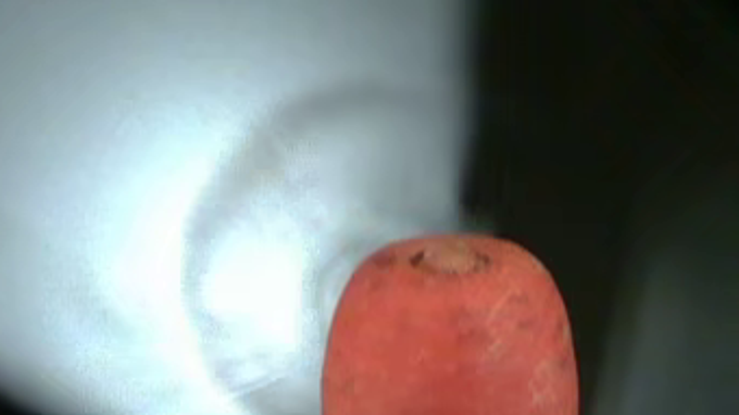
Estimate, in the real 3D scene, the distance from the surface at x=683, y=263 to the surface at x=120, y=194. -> 11.4 centimetres.
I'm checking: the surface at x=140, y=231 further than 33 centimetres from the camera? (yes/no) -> No.
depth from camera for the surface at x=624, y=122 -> 12.9 centimetres.
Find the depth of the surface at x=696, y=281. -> 13.7 centimetres.
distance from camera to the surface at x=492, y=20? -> 12.7 centimetres.
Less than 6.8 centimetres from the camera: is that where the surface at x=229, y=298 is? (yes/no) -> No.
